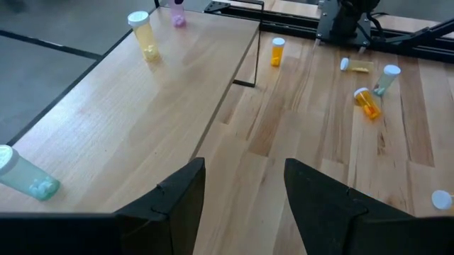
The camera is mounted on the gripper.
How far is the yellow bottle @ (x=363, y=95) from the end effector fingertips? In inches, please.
17.0 in.
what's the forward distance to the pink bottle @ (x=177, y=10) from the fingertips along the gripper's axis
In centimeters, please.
31.8 cm.
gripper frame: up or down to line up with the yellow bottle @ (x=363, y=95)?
Down.
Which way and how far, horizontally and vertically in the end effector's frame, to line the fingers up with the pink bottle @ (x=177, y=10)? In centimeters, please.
Left by 9.4 cm; up by 11.0 cm.
